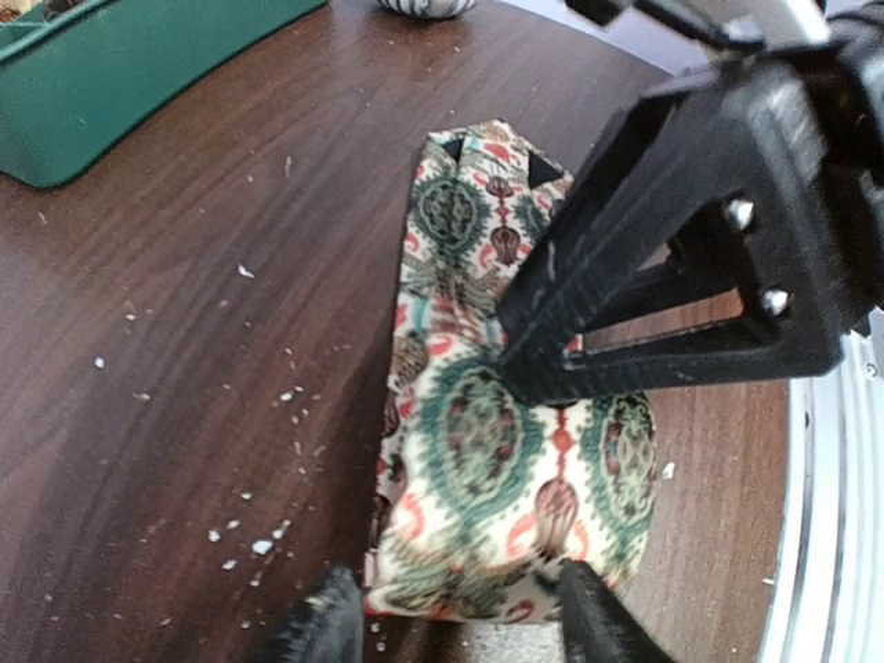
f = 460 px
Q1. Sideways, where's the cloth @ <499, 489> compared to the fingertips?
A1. 0.9 cm to the right

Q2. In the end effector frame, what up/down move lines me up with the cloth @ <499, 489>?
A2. 1.7 cm up

